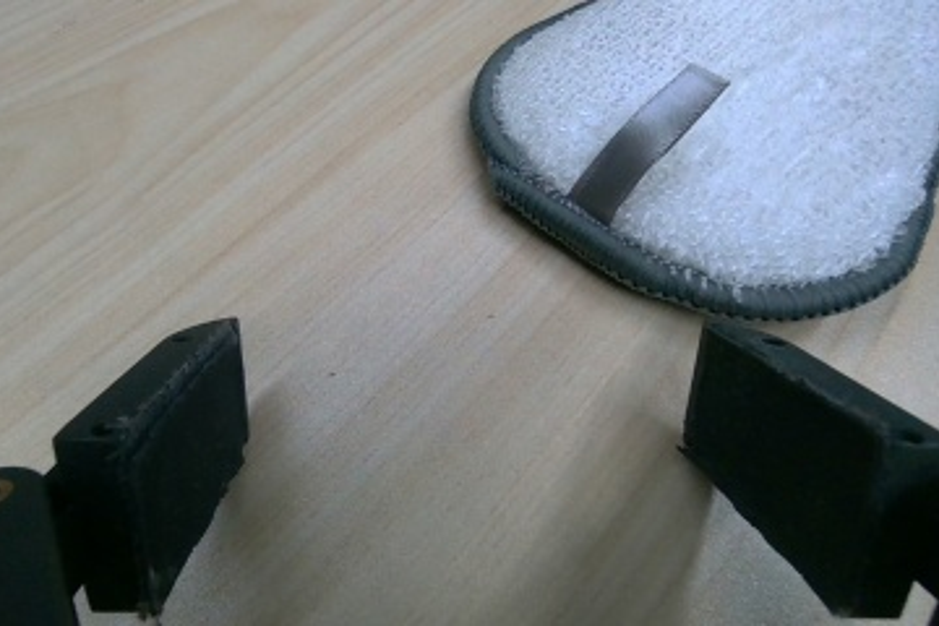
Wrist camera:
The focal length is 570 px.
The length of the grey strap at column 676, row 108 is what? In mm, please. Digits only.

37

